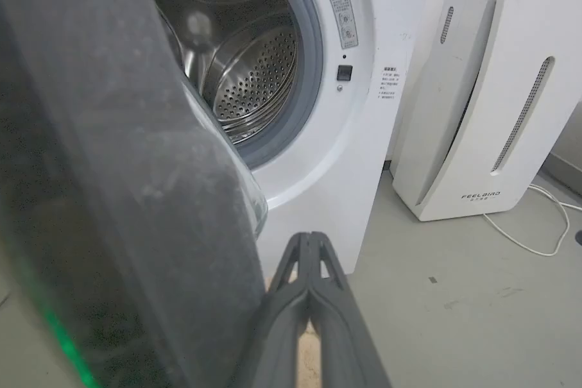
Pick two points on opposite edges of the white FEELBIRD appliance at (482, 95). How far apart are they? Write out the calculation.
Actual size ≈ 42.0 cm
Edges: (421, 72), (563, 126)
Size in pixels = sqrt((563 - 421)^2 + (126 - 72)^2) = 152 px
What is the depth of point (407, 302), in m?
0.754
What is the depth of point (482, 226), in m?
1.014
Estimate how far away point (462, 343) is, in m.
0.683
